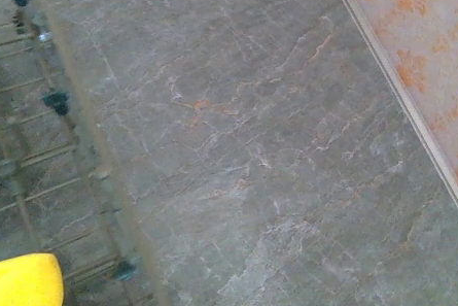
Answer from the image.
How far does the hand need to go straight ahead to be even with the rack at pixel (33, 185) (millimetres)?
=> 193
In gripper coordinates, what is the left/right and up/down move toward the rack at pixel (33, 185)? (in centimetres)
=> left: 18.2 / down: 11.2
